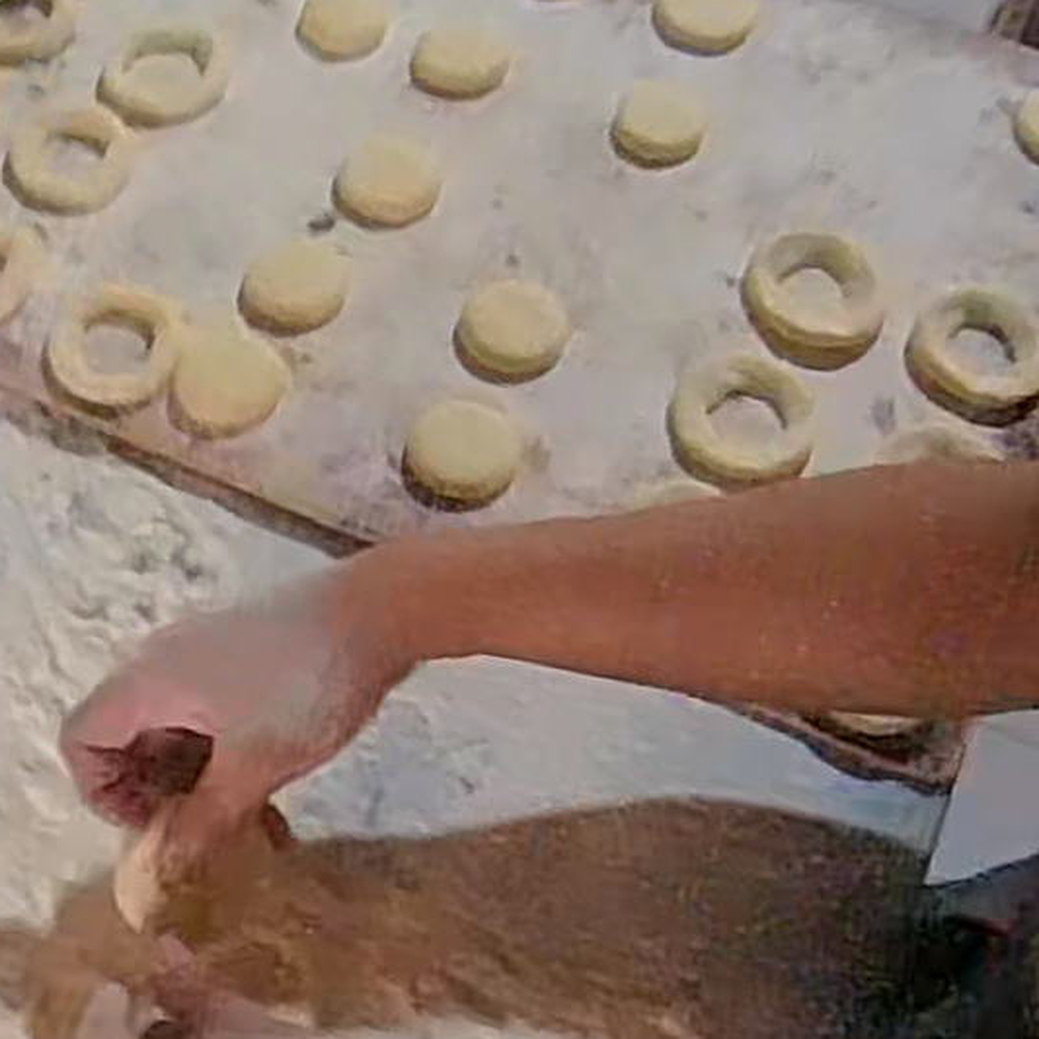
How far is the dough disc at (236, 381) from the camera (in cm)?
63.9
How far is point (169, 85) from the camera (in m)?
0.730
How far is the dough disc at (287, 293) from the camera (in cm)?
66.4
